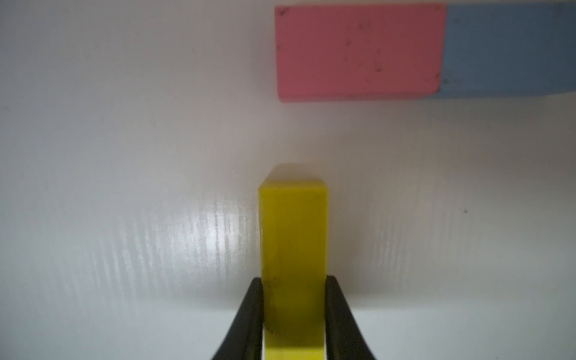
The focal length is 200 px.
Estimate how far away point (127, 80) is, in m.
0.084
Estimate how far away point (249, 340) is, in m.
0.065
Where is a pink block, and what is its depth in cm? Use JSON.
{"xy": [352, 51], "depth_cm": 7.5}
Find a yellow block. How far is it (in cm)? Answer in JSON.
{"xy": [292, 200], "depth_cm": 7.8}
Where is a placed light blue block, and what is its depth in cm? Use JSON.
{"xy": [508, 44], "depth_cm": 7.6}
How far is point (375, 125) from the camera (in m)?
0.092
